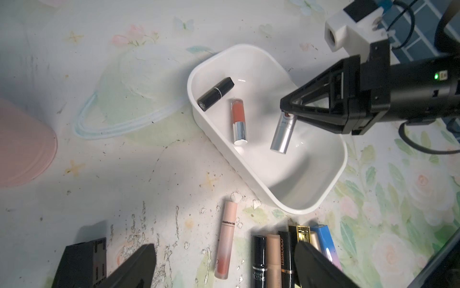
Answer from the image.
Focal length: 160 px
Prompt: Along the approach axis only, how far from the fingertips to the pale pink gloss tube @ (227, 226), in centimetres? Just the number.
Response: 10.0

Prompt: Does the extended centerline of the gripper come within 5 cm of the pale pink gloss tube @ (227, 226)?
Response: no

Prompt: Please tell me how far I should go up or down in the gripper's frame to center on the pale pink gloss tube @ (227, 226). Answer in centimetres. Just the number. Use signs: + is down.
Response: 10.2

